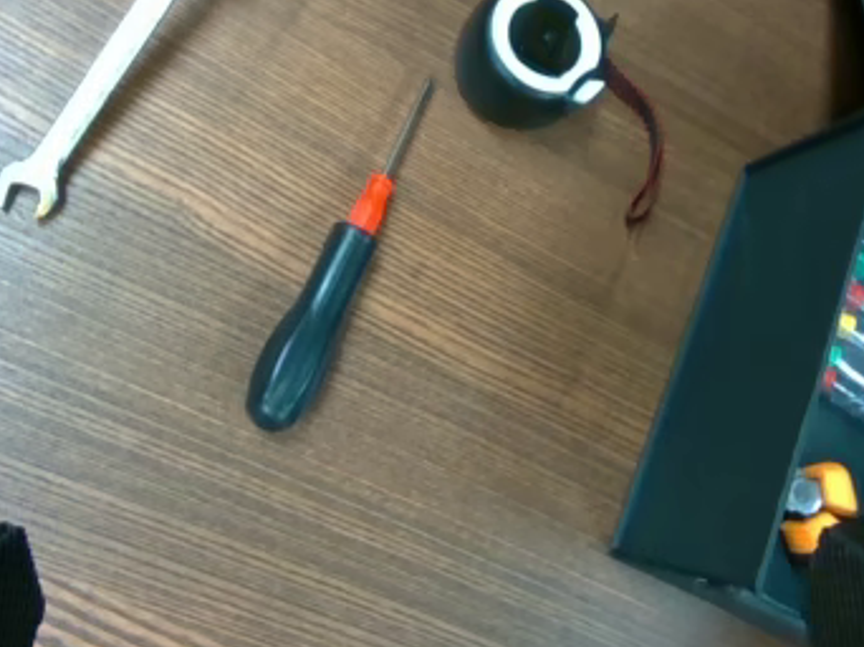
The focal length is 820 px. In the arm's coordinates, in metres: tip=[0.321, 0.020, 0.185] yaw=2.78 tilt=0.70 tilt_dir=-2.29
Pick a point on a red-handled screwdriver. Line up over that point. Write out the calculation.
Red-handled screwdriver: at (294, 360)
Going straight down, the gripper lands at: (260, 474)
Offset right in the image ≈ 0.008 m
Offset up in the image ≈ 0.038 m
Image right, in the arm's axes = (cos(yaw), sin(yaw)) = (cos(2.78), sin(2.78)) = (-0.935, 0.354)
Image up, in the arm's axes = (-sin(yaw), cos(yaw)) = (-0.354, -0.935)
Move = offset right × image right + offset up × image up = 0.008 × (-0.935, 0.354) + 0.038 × (-0.354, -0.935) = (-0.021, -0.033) m
Target = tip + move = (0.321, 0.020) + (-0.021, -0.033) = (0.300, -0.013) m
Length of the move = √((-0.021)² + (-0.033)²) = 0.039 m
Lined up already (within 0.02 m)? 0.039 ≥ 0.02, so no
